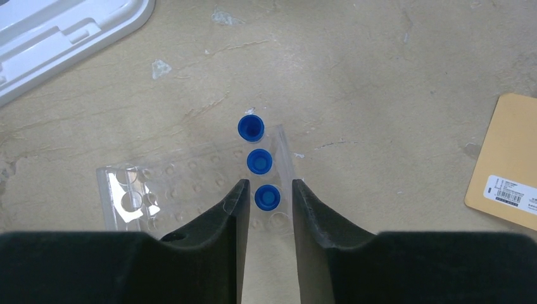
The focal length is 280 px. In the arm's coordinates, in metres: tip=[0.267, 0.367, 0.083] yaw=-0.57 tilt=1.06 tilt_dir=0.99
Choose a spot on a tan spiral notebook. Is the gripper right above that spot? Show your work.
Tan spiral notebook: at (502, 189)
Going straight down, the gripper lands at: (270, 184)
Error right in the image: about 0.185 m
Error up in the image: about -0.001 m
Image right, in the arm's axes = (cos(yaw), sin(yaw)) = (cos(-0.57), sin(-0.57)) = (0.842, -0.540)
Image up, in the arm's axes = (-sin(yaw), cos(yaw)) = (0.540, 0.842)
Move = error right * image right + error up * image up = 0.185 * (0.842, -0.540) + (-0.001) * (0.540, 0.842) = (0.155, -0.101) m
New position = tip + move = (0.267, 0.367) + (0.155, -0.101) = (0.422, 0.266) m
Length of the move = sqrt(0.155^2 + (-0.101)^2) = 0.185 m
Lined up (within 0.02 m)? 0.185 >= 0.02, so no
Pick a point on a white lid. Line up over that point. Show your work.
White lid: at (54, 31)
Going straight down, the gripper lands at: (270, 184)
Error right in the image: about -0.174 m
Error up in the image: about 0.126 m
Image right, in the arm's axes = (cos(yaw), sin(yaw)) = (cos(-0.57), sin(-0.57)) = (0.842, -0.540)
Image up, in the arm's axes = (-sin(yaw), cos(yaw)) = (0.540, 0.842)
Move = error right * image right + error up * image up = -0.174 * (0.842, -0.540) + 0.126 * (0.540, 0.842) = (-0.078, 0.200) m
New position = tip + move = (0.267, 0.367) + (-0.078, 0.200) = (0.189, 0.567) m
Length of the move = sqrt((-0.078)^2 + 0.200^2) = 0.215 m
Lined up to begin with (within 0.02 m)? 0.215 >= 0.02, so no
